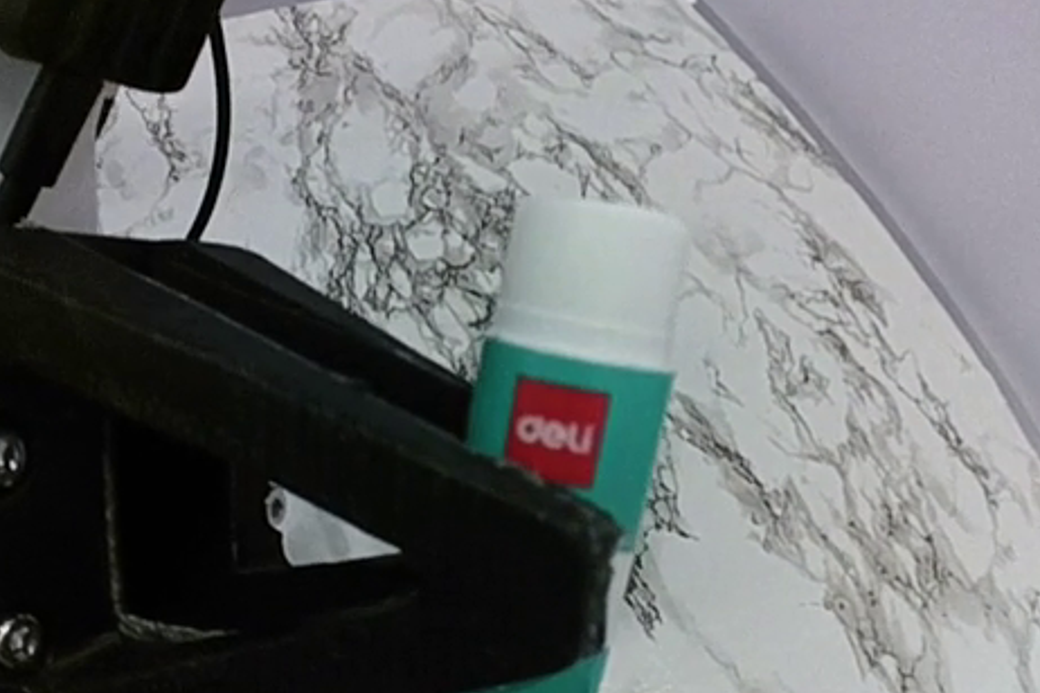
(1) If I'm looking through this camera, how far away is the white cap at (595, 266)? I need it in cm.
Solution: ~6.8 cm
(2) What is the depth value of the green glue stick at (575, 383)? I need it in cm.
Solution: ~6.9 cm
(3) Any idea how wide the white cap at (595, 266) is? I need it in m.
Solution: ~0.016 m
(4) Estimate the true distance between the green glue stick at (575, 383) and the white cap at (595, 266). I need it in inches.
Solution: ~0.4 in
